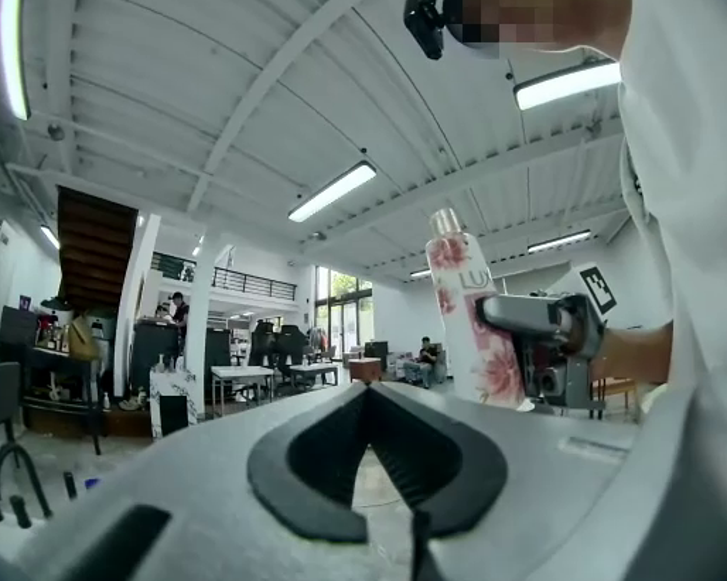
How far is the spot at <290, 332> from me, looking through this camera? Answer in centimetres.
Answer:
344.6
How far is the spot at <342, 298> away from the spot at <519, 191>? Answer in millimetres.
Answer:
4441
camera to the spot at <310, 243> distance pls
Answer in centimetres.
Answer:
351.2
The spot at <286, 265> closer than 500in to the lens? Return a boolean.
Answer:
true
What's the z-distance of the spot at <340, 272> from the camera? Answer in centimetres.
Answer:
432.9
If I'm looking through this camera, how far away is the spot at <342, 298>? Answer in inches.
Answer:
218.7
